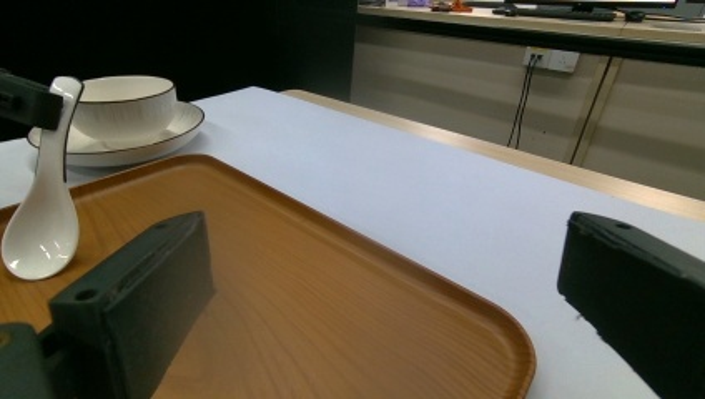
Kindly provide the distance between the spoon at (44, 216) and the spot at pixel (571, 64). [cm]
138.7 cm

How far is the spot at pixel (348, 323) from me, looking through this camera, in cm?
21.6 cm

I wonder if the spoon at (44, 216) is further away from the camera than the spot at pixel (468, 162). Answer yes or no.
no

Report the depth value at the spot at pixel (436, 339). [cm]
20.8 cm

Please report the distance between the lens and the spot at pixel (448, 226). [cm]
30.9 cm

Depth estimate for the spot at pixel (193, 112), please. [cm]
46.4 cm

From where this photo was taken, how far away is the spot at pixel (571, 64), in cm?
117.2 cm

